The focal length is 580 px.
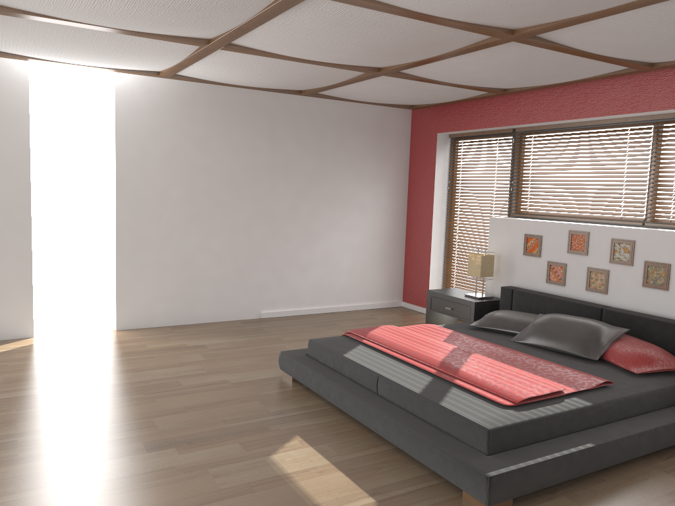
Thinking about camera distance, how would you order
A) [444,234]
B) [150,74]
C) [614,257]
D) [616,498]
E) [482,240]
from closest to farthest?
[616,498], [614,257], [150,74], [482,240], [444,234]

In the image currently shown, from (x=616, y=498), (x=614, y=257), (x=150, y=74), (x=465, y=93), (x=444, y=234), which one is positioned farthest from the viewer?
(x=444, y=234)

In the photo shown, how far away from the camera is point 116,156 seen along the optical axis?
17.8 feet

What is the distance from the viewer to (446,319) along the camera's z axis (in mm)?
6151

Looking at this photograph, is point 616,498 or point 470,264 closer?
point 616,498

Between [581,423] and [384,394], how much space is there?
109cm

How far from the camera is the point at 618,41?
3430 mm

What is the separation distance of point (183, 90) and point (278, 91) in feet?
3.01

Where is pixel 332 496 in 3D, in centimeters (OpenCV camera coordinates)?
(-2, 113, 270)

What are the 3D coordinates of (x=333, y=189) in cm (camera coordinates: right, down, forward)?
(-5, -72, 664)

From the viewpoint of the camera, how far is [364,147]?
6.78 meters

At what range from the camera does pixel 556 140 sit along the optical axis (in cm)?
555

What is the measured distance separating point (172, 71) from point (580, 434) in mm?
4109

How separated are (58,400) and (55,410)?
0.58ft

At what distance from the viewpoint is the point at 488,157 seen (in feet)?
20.5

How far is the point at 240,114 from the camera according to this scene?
5992mm

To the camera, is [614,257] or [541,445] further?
[614,257]

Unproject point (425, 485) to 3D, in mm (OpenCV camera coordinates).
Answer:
(426, 1129, 2832)

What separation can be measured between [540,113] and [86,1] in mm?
3983

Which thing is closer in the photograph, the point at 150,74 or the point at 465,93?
the point at 150,74

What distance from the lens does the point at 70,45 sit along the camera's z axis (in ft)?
13.1

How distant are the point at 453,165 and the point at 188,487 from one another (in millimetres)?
4928

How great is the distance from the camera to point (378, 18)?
3.22 meters
